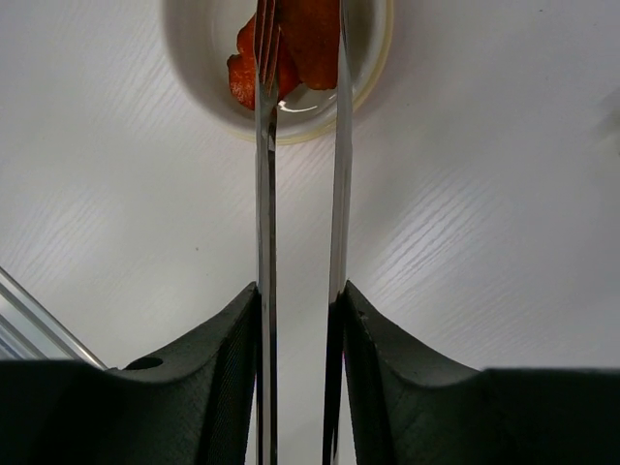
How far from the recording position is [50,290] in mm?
326

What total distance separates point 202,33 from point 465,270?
21.1 cm

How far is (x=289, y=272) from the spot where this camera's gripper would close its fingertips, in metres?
0.122

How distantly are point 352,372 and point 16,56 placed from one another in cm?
31.7

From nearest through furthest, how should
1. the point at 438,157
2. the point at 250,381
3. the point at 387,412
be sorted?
the point at 387,412, the point at 250,381, the point at 438,157

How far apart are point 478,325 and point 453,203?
0.085m

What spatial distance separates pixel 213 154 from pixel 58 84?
0.125 metres

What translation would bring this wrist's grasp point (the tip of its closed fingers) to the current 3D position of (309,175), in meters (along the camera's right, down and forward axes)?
(0.003, -0.059, 0.098)

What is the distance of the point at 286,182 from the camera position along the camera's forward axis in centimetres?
25.1

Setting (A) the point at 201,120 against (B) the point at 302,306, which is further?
(B) the point at 302,306

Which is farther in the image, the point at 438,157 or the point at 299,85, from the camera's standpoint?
the point at 438,157

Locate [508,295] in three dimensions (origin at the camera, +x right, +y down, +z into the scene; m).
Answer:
(0.127, 0.039, 0.242)

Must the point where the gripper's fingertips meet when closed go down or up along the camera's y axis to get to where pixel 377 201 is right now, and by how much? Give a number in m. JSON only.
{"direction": "up", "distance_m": 0.042}

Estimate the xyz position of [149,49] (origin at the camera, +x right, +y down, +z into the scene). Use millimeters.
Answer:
(-104, -121, 244)

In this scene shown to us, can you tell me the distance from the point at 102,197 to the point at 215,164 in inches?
3.91

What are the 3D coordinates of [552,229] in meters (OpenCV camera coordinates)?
(0.145, -0.004, 0.224)

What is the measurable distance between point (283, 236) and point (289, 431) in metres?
0.171

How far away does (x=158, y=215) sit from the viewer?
28.0 cm

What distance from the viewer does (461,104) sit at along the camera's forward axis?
0.215 meters

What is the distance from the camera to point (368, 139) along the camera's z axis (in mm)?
232

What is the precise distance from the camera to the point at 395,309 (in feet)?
0.857

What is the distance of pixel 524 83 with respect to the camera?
0.206 metres

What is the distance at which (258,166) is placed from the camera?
243 mm

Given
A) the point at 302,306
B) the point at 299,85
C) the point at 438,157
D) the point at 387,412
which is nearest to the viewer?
the point at 387,412

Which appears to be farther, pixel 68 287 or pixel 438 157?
pixel 68 287

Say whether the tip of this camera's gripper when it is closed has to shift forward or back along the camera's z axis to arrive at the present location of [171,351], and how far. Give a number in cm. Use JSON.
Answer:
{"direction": "back", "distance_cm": 6.8}

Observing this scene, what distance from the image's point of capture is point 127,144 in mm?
268
